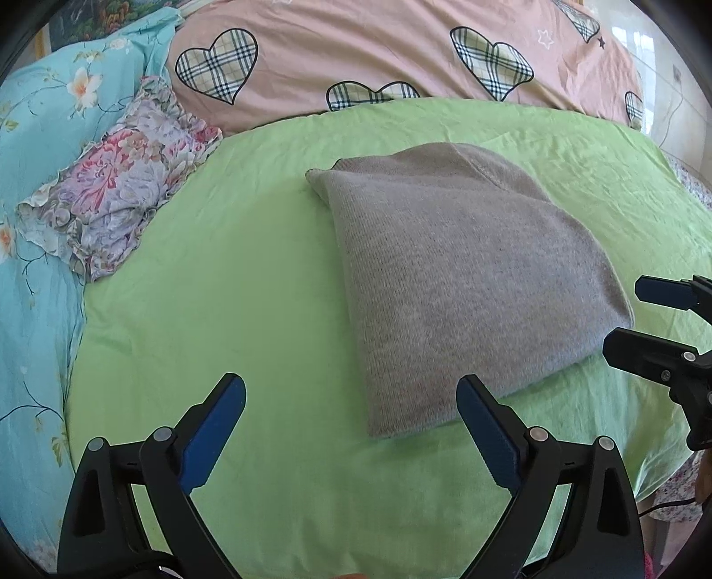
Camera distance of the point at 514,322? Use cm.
15 cm
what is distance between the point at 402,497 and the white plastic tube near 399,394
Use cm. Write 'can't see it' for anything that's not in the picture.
can't see it
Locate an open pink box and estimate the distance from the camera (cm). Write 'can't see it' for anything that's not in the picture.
can't see it
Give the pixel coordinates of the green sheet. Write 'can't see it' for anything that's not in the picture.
249,276
